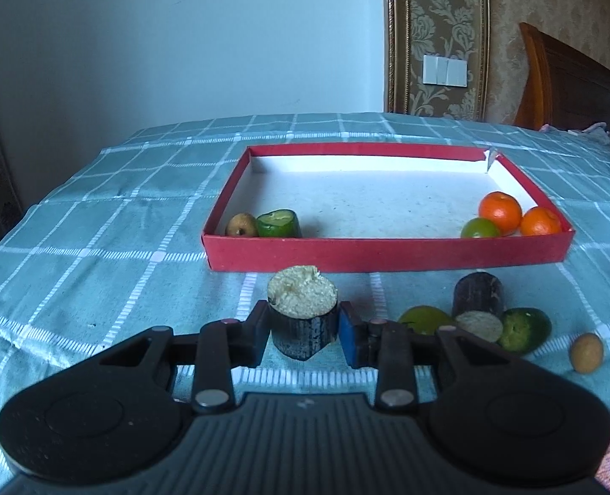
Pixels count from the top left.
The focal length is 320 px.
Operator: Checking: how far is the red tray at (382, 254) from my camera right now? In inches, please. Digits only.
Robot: 8.4
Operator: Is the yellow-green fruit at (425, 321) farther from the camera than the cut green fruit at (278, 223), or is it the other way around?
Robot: cut green fruit
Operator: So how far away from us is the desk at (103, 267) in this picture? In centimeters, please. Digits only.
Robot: 23.7
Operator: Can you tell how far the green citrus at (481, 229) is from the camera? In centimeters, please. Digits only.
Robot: 21.6
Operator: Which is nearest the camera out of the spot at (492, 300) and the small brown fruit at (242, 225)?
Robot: spot at (492, 300)
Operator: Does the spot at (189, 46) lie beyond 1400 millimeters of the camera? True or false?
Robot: False.
